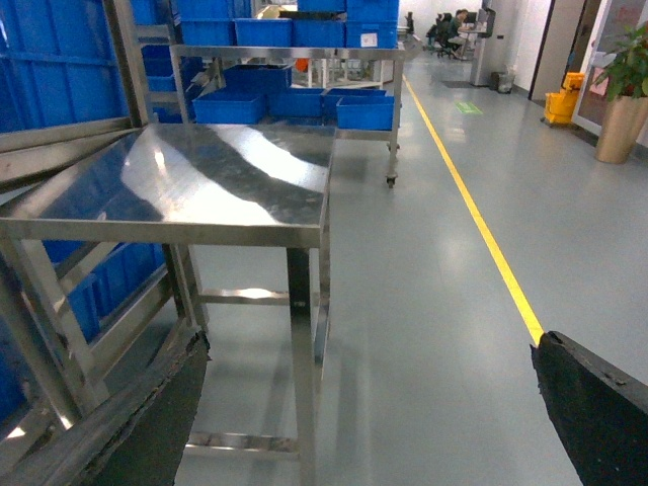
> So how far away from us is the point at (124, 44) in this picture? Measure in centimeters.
Roughly 103.8 cm.
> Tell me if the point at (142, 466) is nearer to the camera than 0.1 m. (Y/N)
Y
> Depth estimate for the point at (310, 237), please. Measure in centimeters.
Somewhere near 61.5 cm.
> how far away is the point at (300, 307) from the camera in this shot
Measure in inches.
It's 27.9 in away.
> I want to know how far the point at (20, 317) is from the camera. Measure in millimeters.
The point at (20, 317) sits about 735 mm away.
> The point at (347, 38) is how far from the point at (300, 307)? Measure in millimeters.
Just about 2354 mm.
